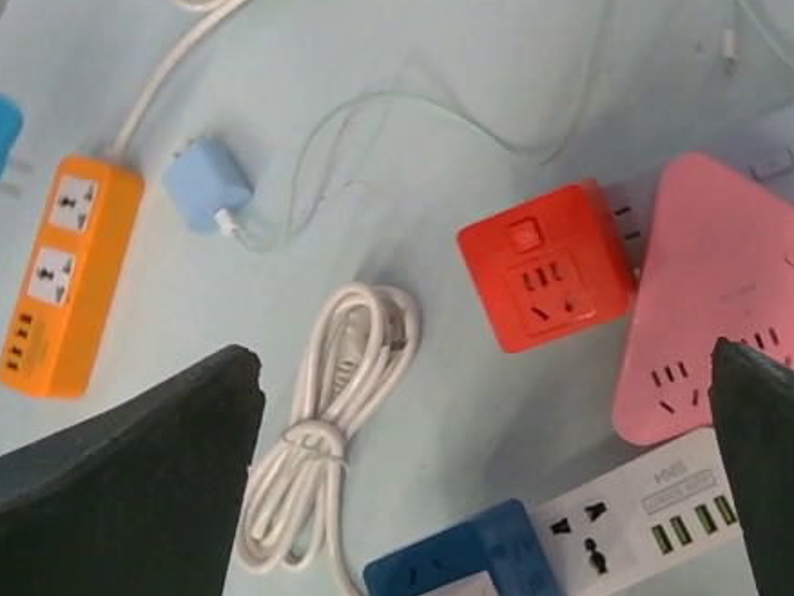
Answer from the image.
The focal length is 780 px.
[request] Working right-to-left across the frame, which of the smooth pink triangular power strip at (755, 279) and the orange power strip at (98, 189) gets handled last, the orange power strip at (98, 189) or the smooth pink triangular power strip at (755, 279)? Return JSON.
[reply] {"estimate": "the orange power strip"}
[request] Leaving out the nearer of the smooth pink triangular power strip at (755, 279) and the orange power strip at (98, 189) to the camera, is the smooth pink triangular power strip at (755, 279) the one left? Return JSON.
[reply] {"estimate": "no"}
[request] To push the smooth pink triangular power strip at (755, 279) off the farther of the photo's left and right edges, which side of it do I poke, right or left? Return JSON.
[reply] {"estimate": "right"}
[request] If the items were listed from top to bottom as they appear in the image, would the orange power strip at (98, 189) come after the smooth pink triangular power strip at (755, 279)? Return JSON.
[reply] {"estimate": "no"}
